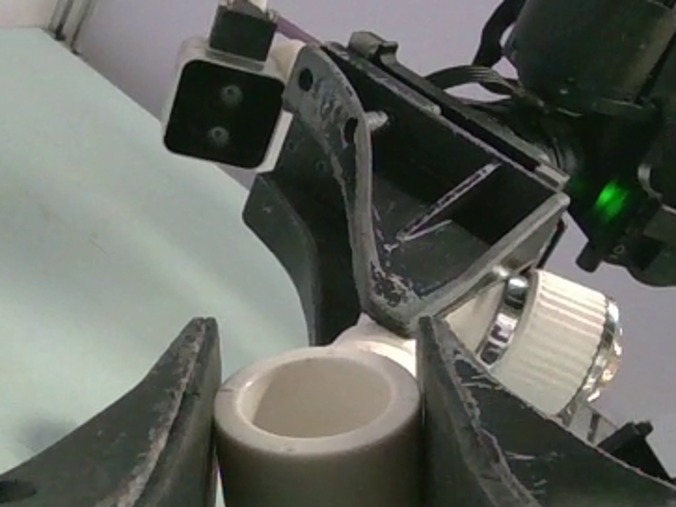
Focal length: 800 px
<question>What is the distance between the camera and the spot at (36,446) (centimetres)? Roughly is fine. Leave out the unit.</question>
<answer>47</answer>
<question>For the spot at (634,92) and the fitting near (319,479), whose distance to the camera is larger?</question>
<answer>spot at (634,92)</answer>
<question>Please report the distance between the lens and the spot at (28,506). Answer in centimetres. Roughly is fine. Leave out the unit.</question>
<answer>7</answer>
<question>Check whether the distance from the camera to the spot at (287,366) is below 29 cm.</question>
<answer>yes</answer>
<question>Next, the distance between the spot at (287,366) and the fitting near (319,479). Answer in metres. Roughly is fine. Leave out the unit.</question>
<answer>0.02</answer>
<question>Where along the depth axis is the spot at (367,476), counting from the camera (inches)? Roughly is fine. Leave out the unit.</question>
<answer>5</answer>
